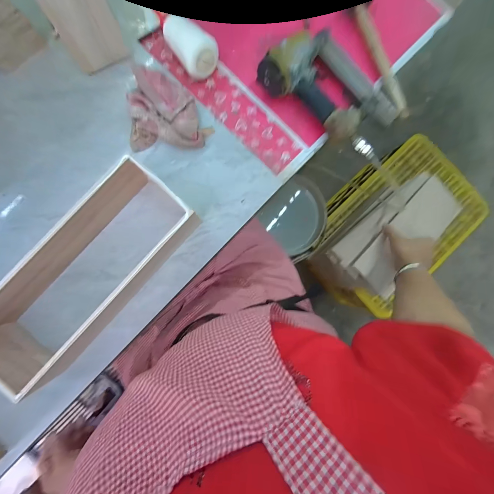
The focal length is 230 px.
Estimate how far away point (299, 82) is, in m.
0.388
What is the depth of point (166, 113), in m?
0.388
